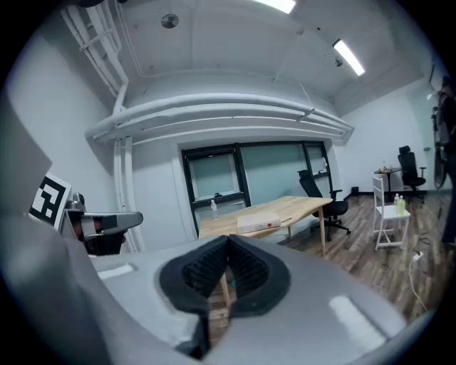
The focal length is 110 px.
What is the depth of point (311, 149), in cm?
233.5
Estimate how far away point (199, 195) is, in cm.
173.0
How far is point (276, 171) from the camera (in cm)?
205.3
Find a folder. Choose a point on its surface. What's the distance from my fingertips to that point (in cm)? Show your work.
Where the fingertips would meet: pixel (222, 232), depth ≈ 10.7 cm
Folder: pixel (258, 222), depth ≈ 73.8 cm
Ahead = object depth − fingertip depth = 73.8 − 10.7 = 63.1 cm
Right of the fingertips ≈ 22.5 cm
Down from the fingertips ≈ 24.1 cm
Distance = √(ahead² + right² + down²) = √(63.1² + 22.5² + 24.1²) = 71.2 cm
